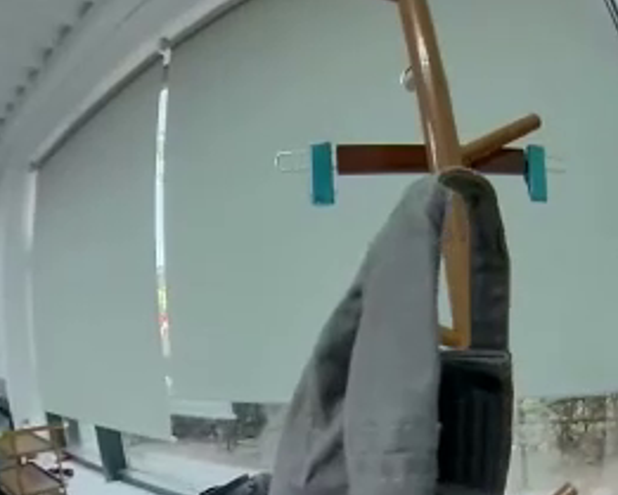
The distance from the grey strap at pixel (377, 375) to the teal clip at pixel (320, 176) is 11.1 inches.
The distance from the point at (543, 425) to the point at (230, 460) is 54.7 inches.
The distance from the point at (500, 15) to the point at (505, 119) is 13.7 inches.
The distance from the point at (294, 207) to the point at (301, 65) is 20.2 inches.
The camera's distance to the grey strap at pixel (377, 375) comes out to 3.1 inches.
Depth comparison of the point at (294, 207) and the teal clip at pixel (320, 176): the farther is the point at (294, 207).
